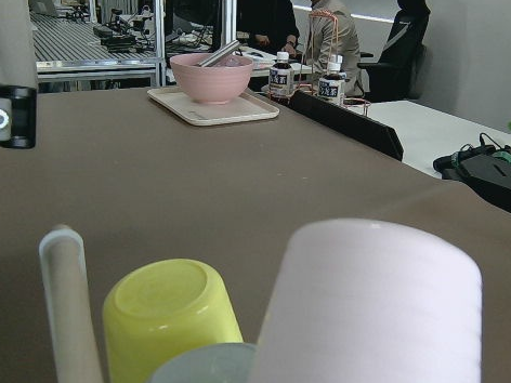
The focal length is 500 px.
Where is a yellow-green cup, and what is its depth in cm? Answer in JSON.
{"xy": [168, 309], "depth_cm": 22.5}
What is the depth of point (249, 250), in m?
0.584
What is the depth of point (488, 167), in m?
0.837
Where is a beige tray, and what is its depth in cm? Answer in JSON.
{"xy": [247, 107], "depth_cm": 116.5}
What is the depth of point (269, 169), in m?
0.827
